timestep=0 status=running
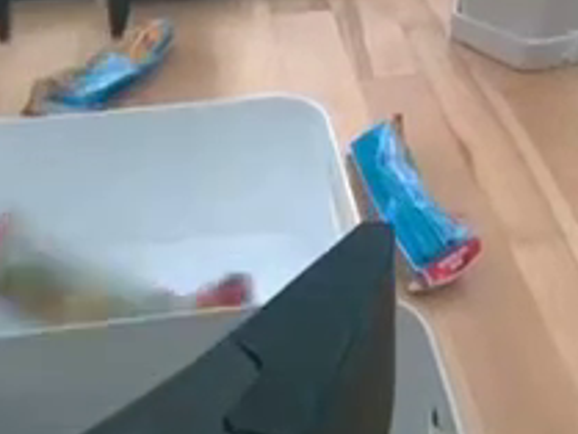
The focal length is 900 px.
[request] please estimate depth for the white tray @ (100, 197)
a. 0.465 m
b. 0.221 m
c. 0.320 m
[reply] a. 0.465 m
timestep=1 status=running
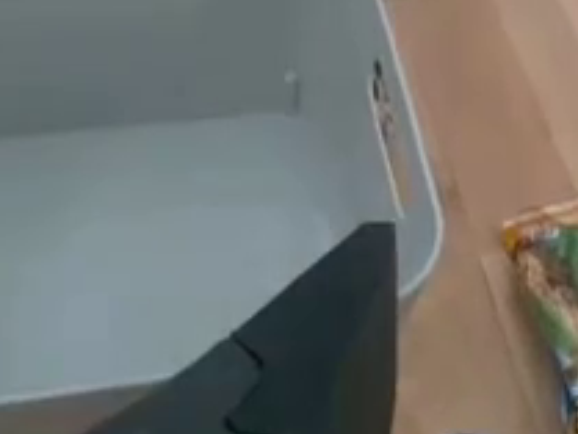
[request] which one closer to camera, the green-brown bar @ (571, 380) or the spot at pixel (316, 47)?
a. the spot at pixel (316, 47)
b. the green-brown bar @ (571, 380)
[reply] b. the green-brown bar @ (571, 380)
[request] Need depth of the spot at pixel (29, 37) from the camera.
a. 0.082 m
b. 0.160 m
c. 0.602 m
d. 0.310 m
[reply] d. 0.310 m
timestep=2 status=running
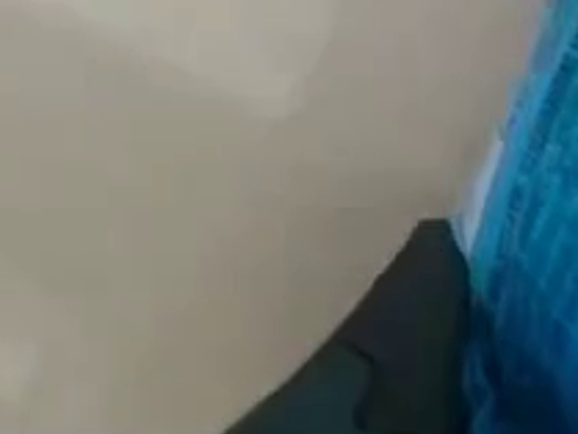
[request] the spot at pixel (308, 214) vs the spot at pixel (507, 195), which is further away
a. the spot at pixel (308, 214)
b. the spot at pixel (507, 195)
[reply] a. the spot at pixel (308, 214)
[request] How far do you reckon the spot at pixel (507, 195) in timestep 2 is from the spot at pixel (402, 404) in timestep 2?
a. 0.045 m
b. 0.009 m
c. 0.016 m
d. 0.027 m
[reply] d. 0.027 m
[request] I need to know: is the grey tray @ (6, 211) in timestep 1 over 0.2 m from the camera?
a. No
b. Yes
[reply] b. Yes
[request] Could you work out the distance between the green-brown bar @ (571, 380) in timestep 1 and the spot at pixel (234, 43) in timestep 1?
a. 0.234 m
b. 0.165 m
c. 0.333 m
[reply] b. 0.165 m
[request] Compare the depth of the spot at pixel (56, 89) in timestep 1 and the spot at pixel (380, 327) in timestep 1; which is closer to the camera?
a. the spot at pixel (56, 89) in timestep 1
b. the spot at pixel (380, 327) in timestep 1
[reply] b. the spot at pixel (380, 327) in timestep 1
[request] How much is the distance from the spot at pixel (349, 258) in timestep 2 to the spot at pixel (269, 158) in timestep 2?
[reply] 0.017 m
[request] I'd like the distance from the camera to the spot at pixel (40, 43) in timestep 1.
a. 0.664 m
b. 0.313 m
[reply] b. 0.313 m
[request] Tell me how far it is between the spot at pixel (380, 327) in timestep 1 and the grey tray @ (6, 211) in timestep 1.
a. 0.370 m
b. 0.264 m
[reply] b. 0.264 m
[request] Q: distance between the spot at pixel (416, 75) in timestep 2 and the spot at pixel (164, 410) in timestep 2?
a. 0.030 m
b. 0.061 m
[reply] b. 0.061 m
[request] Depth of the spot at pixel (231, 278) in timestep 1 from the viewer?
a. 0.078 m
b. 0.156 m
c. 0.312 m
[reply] c. 0.312 m
